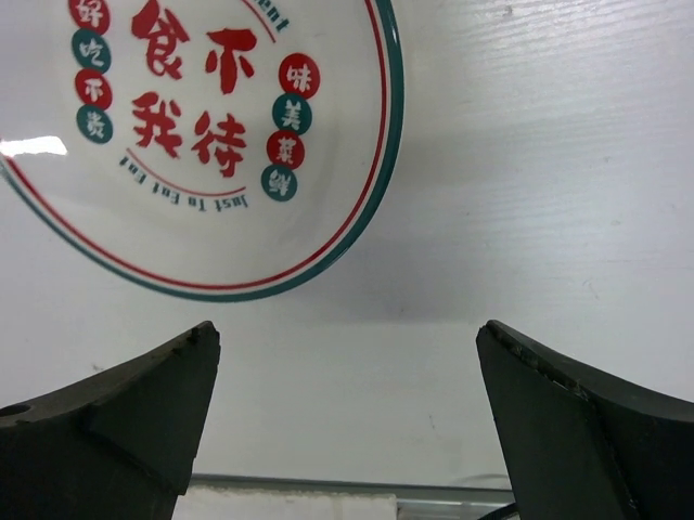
[request] how far to the white plate at [206, 145] from the fingertips
[reply] 0.124 m
